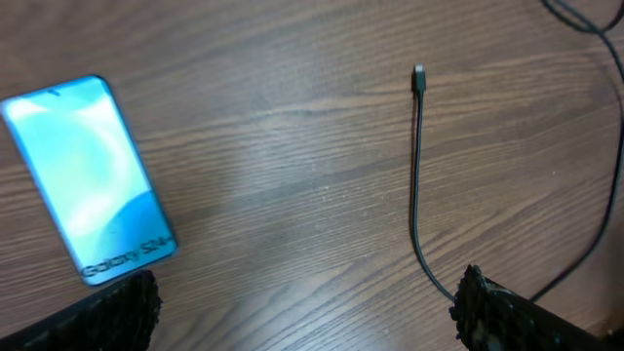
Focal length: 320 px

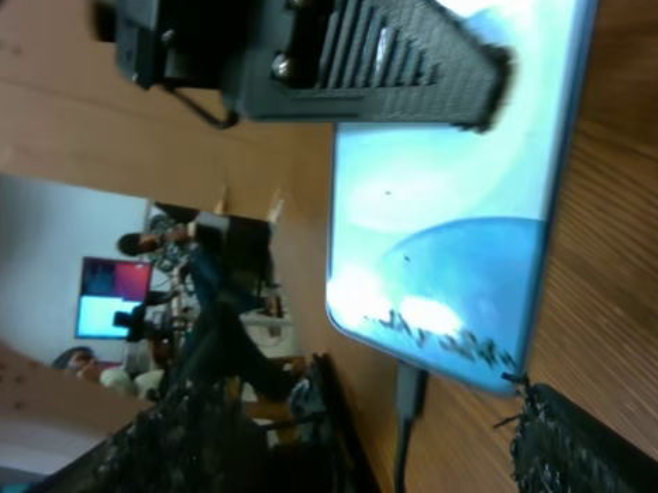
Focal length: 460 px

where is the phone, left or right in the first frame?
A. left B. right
A

